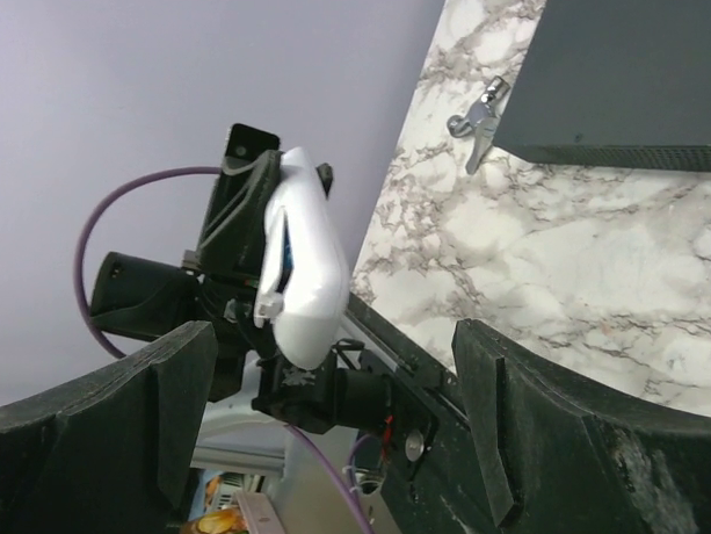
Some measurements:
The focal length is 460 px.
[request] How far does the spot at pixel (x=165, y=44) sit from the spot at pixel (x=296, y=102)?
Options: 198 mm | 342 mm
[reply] 198 mm
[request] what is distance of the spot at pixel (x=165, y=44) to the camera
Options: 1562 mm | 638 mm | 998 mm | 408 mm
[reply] 638 mm
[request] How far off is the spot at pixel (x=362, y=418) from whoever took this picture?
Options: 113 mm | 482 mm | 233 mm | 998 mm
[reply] 482 mm
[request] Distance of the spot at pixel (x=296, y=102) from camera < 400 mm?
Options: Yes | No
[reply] No
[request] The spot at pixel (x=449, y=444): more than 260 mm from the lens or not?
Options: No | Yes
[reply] Yes
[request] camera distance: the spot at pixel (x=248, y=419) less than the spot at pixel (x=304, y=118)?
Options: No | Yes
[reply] Yes
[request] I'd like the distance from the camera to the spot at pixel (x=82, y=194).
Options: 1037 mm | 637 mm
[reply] 637 mm
